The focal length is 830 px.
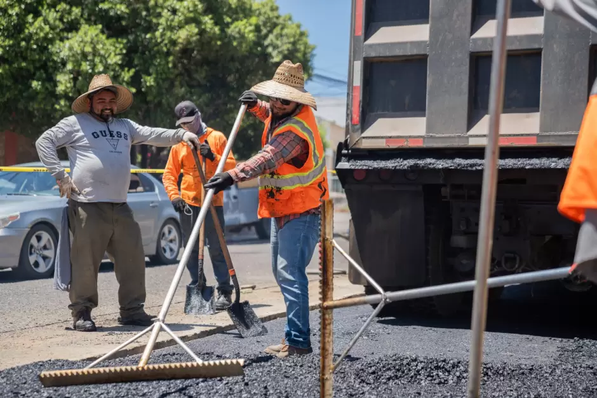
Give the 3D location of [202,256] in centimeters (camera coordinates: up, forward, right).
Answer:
(-51, 734, -85)

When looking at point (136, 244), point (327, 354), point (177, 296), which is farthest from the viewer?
point (177, 296)

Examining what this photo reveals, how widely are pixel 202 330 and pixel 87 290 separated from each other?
3.05 ft

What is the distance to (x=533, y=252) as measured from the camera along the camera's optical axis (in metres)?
6.20

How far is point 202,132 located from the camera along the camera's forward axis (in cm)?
755

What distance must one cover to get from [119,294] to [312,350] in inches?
76.2

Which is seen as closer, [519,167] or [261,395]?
[261,395]

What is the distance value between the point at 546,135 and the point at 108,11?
15232 mm

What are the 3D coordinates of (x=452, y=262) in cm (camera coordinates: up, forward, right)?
(-51, 667, 124)

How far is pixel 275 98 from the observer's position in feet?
17.4

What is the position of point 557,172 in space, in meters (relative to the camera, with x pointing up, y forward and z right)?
(0.18, 5.66, 1.77)

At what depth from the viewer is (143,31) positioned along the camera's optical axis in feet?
63.4

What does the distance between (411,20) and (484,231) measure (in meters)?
3.69

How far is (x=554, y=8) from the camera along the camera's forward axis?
309cm

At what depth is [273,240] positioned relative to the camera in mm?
5547

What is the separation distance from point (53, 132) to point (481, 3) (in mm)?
3288

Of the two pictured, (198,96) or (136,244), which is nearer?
(136,244)

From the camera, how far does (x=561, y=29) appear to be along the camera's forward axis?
5625mm

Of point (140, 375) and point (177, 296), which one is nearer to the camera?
point (140, 375)

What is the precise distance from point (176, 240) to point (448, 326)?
6683 mm

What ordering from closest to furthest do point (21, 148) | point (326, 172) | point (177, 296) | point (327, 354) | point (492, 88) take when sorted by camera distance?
point (492, 88) < point (327, 354) < point (326, 172) < point (177, 296) < point (21, 148)

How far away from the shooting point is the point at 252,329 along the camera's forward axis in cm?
618

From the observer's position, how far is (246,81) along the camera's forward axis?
21609 mm
